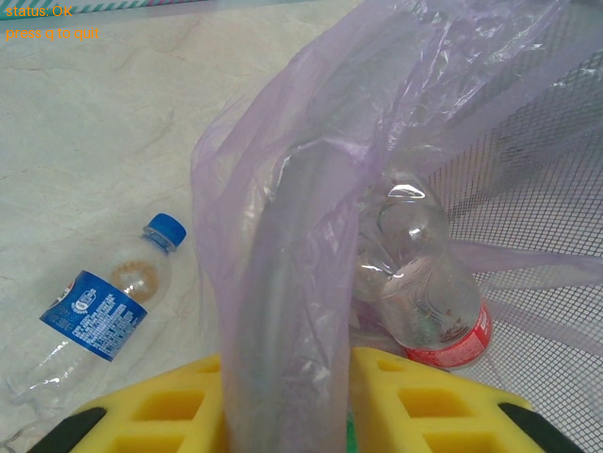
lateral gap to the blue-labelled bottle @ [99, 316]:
Left 13.3 cm
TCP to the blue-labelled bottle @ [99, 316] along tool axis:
12.8 cm
